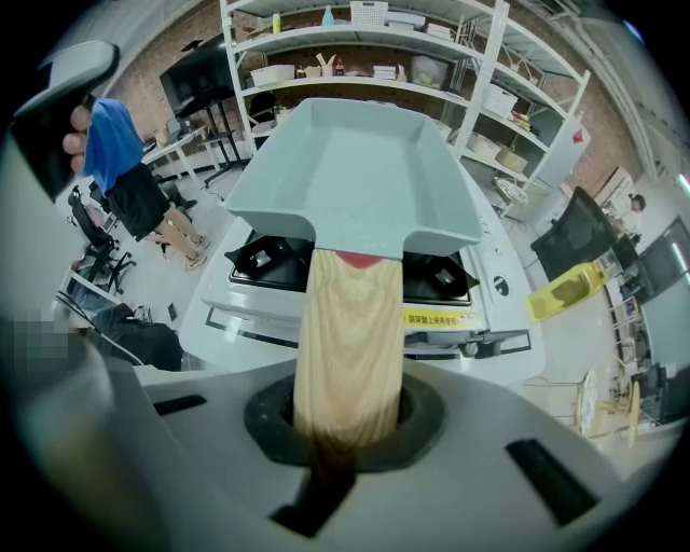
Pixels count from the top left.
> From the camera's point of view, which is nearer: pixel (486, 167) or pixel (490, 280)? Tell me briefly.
Pixel (490, 280) is closer to the camera.
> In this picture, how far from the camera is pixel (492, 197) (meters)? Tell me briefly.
Maybe 1.57 metres.
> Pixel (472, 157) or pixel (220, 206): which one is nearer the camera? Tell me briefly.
That's pixel (472, 157).
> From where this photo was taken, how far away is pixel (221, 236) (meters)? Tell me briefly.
Looks like 1.34 metres.
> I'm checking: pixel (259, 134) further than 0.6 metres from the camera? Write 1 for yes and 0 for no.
1
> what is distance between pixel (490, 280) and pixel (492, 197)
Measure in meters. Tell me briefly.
Looks like 2.41 metres.
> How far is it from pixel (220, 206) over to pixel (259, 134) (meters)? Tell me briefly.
Roughly 0.93 metres.
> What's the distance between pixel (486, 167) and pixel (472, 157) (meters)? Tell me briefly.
The distance is about 0.89 metres.
